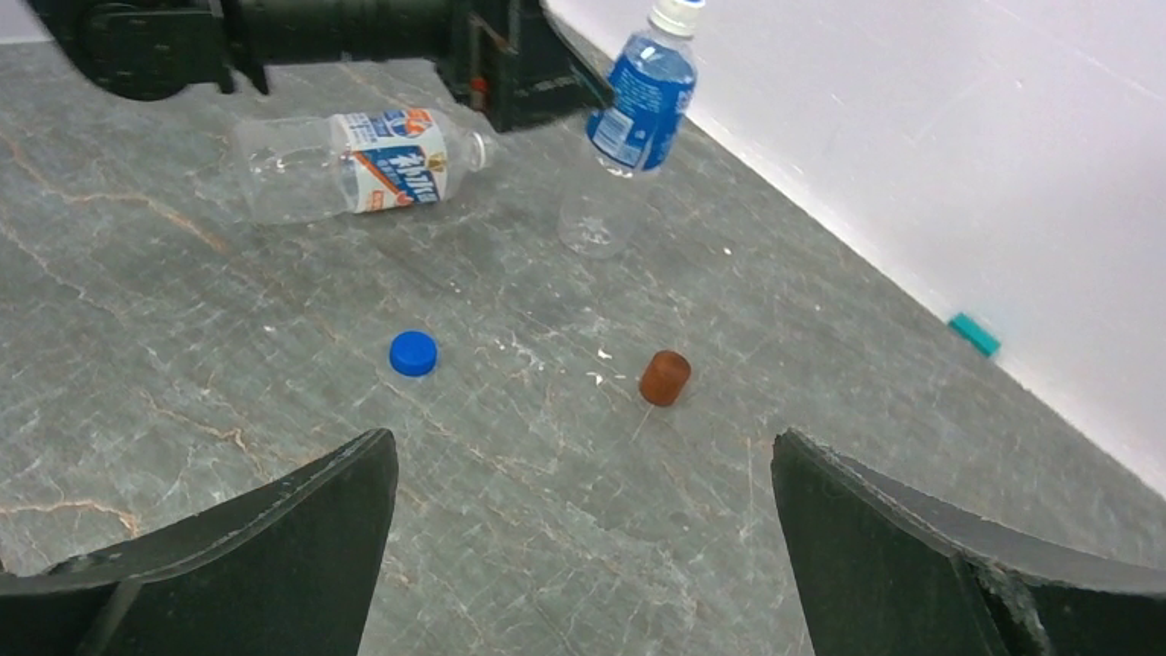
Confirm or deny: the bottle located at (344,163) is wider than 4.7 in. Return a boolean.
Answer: false
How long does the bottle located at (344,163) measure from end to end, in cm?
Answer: It's 19.3 cm long.
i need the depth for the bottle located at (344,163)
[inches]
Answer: The bottle located at (344,163) sits about 18.3 in away.
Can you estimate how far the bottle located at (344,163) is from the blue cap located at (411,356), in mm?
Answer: They're about 156 mm apart.
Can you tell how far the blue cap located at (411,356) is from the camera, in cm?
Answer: That's 42.4 cm.
